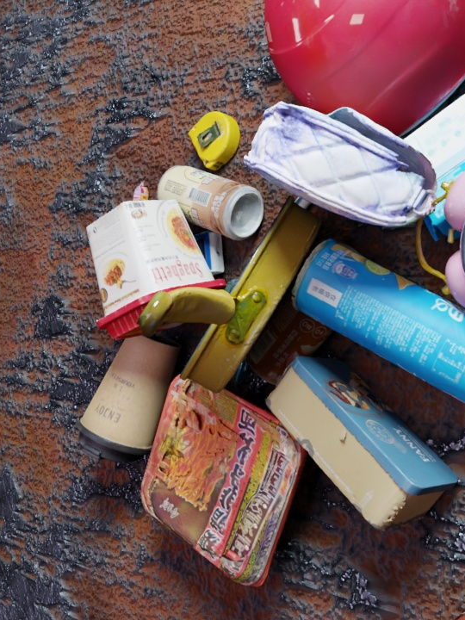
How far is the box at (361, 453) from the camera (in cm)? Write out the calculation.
Endpoints: (285, 371), (426, 512)
Real size ~ 17.7 cm
Size in pixels = sqrt((426 - 285)**2 + (512 - 371)**2) = 199 px
Focal length ~ 790 px
Depth = focal length * real size / size in pixels = 790 * 17.7 / 199 = 70.3 cm
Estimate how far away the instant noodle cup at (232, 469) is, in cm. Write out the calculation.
Endpoints: (251, 402), (203, 556)
Real size ~ 16.3 cm
Size in pixels = sqrt((251 - 203)**2 + (556 - 402)**2) = 161 px
Depth = focal length * real size / size in pixels = 790 * 16.3 / 161 = 80.0 cm
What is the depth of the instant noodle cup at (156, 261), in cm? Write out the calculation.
Endpoints: (97, 326), (208, 266)
Real size ~ 13.3 cm
Size in pixels = sqrt((208 - 97)**2 + (326 - 266)**2) = 126 px
Depth = focal length * real size / size in pixels = 790 * 13.3 / 126 = 83.4 cm
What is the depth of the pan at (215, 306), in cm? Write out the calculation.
Endpoints: (304, 207), (181, 376)
Real size ~ 17.3 cm
Size in pixels = sqrt((304 - 181)**2 + (376 - 207)**2) = 209 px
Depth = focal length * real size / size in pixels = 790 * 17.3 / 209 = 65.4 cm
